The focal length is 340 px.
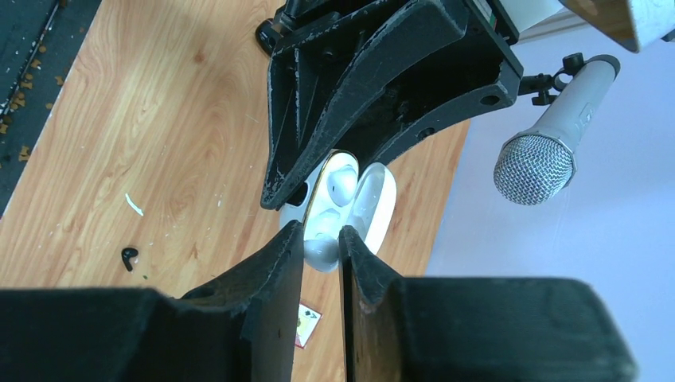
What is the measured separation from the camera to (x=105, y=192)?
40.7 centimetres

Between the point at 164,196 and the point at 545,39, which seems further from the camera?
the point at 545,39

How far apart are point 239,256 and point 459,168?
1.775ft

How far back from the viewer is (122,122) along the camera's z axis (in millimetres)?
410

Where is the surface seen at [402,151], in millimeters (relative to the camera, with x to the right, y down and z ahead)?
(34, -19, 172)

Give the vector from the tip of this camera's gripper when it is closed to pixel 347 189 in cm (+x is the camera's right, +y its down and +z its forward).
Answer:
(1.2, -1.8, 0.7)

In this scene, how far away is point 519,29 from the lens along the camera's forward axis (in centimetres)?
14.1

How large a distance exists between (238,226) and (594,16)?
1.547 ft

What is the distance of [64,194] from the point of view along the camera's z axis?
0.385m

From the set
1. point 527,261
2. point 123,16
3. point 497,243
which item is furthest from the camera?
point 497,243

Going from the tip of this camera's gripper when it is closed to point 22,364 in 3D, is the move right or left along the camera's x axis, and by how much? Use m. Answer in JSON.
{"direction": "left", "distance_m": 0.021}

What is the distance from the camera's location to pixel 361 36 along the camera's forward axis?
137 mm

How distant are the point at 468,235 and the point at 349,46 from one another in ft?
2.173

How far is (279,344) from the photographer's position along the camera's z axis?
93 millimetres

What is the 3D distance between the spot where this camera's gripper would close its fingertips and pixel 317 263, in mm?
16

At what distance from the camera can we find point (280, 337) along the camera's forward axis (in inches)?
3.76

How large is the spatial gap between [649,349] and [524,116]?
0.450m

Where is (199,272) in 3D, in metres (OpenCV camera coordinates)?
(-0.190, 0.118, 0.480)

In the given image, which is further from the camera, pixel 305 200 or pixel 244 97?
pixel 244 97

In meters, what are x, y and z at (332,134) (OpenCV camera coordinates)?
(-0.001, -0.024, 0.151)

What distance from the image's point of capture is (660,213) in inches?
19.90

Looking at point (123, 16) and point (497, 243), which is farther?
point (497, 243)

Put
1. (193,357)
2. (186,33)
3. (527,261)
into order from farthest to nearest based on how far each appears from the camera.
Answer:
(527,261)
(186,33)
(193,357)

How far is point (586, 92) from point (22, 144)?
558 mm

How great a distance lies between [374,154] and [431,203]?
620 mm

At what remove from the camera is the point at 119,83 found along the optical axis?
0.404 meters

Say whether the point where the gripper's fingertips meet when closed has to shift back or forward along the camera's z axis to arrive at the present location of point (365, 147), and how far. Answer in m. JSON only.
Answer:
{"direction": "forward", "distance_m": 0.025}
